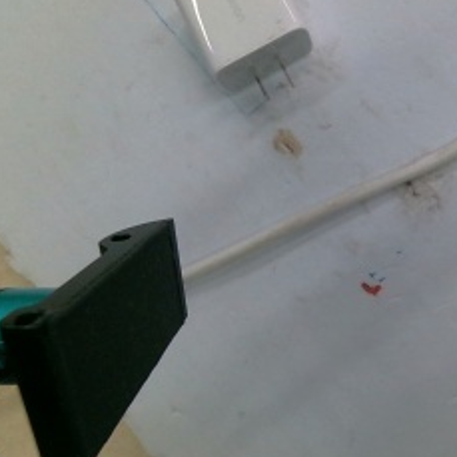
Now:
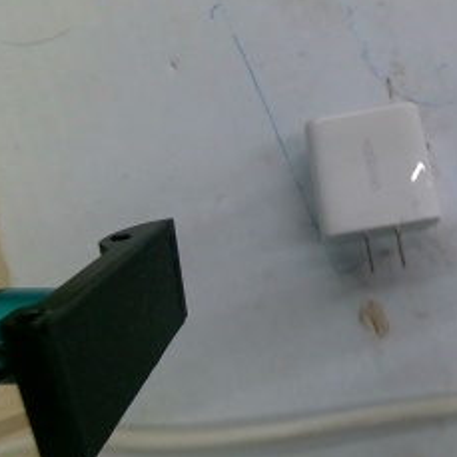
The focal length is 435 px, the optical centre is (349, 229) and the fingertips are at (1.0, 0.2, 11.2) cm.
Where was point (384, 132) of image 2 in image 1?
out of view
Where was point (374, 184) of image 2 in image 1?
[239, 17]
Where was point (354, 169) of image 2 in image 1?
[221, 10]
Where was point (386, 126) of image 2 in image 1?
out of view
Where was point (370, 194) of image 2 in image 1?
[238, 26]
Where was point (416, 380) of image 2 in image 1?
[335, 180]
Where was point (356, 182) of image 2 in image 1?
[225, 21]
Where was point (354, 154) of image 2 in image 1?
out of view
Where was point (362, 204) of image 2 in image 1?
[234, 36]
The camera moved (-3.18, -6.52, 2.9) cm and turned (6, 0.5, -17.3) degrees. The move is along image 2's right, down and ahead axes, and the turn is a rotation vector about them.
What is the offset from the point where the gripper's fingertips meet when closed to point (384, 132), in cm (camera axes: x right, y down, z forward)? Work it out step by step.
Match in image 1: out of view, so can't triangulate
Depth by eye ≈ 17.2 cm
Right of the camera = (x - centre x) × depth / focal length = (384 - 349) × 17.2 / 435 = 1.4 cm
Down from the camera = (y - centre y) × depth / focal length = (132 - 229) × 17.2 / 435 = -3.8 cm
Offset = (right, down, depth) - fingertips = (1.4, -3.8, 17.2) - (1.0, 0.2, 11.2) = (0.4, -4.0, 6.0) cm
Would the fingertips close on that exact spot? no
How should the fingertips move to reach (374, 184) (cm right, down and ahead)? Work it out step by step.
Match in image 1: (239, 17)
Lens distortion: small
Corrected for the turn = (239, 17) rotated by (-6, -0.5, 17.3) degrees = (299, 48)
Parallax in y = 48 - 184 = -136 px
Pixels from centre = 48 - 229 = -181 px
Depth = (focal length × move down - pixels from centre × move ahead) / parallax = (435 × (-6.52) - (-181) × 2.9) / (-136) = (-2836.2 - (-524.9)) / (-136) = -2311.3 / (-136) = 17.0 cm
Right of the camera = (x - centre x) × depth / focal length = (374 - 349) × 17.0 / 435 = 1.0 cm
Down from the camera = (y - centre y) × depth / focal length = (184 - 229) × 17.0 / 435 = -1.8 cm
Offset = (right, down, depth) - fingertips = (1.0, -1.8, 17.0) - (1.0, 0.2, 11.2) = (0.0, -2.0, 5.8) cm
Would the fingertips close on that exact spot? no
